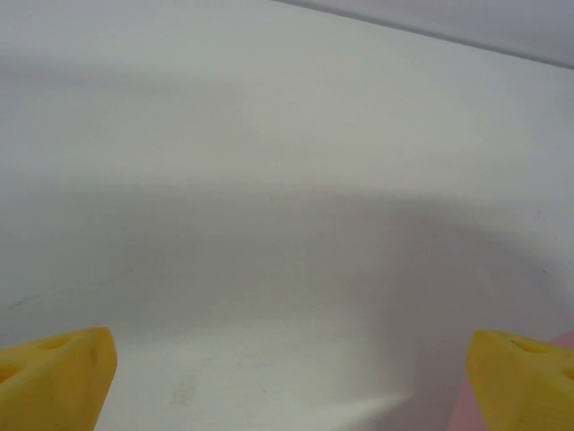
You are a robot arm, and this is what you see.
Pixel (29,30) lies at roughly 0.270 m from the camera.
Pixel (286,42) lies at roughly 0.365 m from the camera.
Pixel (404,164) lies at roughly 0.338 m from the camera.
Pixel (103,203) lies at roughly 0.228 m from the camera.
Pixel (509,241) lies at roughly 0.337 m from the camera.
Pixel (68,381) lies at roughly 0.077 m from the camera.
